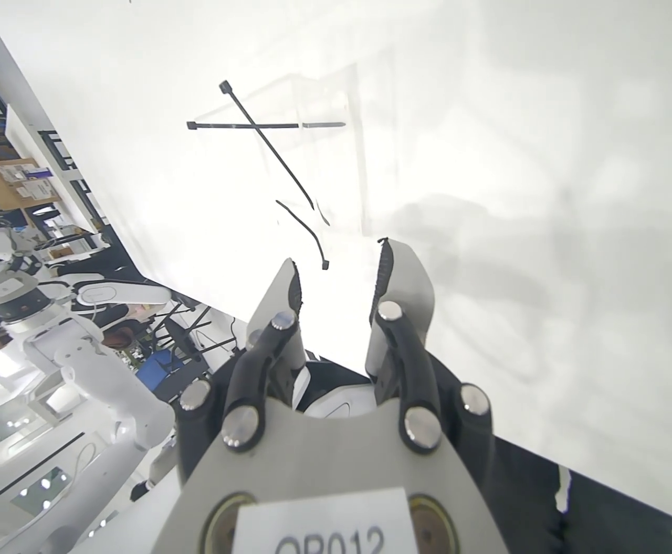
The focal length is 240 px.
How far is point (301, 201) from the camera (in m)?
0.187
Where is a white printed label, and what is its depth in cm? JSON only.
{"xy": [371, 522], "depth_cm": 4.5}
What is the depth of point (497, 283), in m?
0.131
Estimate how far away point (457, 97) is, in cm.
10.7
